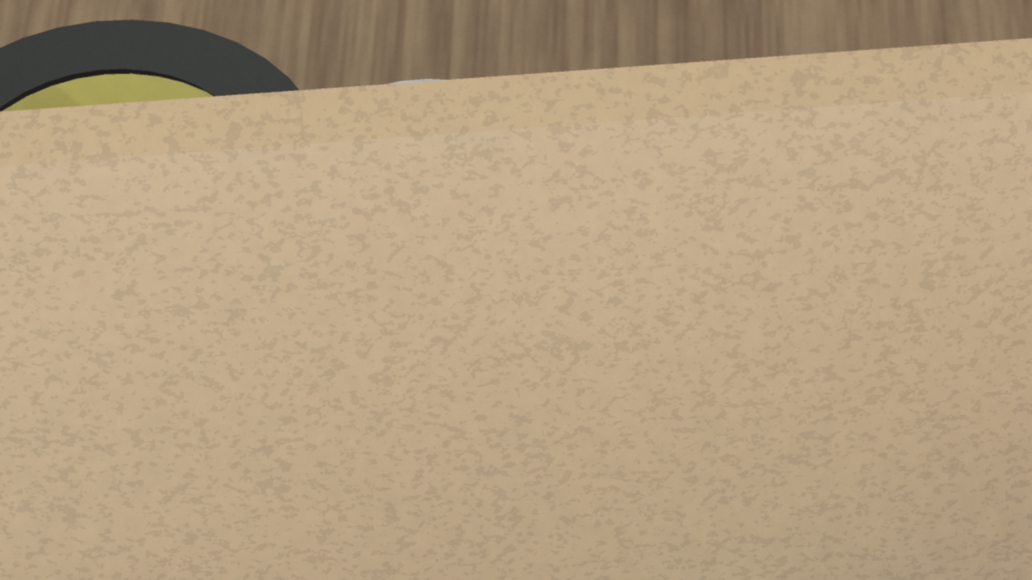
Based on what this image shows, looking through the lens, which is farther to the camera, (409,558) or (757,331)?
(409,558)

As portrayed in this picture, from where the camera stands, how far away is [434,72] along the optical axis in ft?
2.72

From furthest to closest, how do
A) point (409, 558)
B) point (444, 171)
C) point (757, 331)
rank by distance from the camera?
point (409, 558), point (757, 331), point (444, 171)

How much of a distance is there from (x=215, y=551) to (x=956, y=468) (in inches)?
5.90

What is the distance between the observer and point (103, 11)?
0.85 meters

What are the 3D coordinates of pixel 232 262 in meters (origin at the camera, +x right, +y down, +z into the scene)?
(-0.051, -0.005, 0.536)

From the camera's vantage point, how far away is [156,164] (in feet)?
1.69

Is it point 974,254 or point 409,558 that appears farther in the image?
point 409,558

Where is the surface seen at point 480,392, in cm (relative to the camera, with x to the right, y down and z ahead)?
(-0.7, 2.0, 57.1)

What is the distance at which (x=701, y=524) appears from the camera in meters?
0.61

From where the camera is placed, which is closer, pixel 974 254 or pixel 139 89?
pixel 974 254

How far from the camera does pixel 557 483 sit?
59.5cm

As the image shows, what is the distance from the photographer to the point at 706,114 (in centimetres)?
51.6

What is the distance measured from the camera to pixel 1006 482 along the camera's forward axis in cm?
60.7

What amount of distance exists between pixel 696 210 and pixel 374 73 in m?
0.31

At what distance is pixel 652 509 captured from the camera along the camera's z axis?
1.984 ft

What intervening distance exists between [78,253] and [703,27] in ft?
1.11

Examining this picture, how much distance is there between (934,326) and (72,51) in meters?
0.29

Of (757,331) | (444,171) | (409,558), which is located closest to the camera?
(444,171)

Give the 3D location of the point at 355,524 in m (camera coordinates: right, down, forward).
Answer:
(-0.032, 0.047, 0.600)

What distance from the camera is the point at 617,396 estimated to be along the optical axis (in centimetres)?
57.5

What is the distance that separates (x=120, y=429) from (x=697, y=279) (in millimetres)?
114
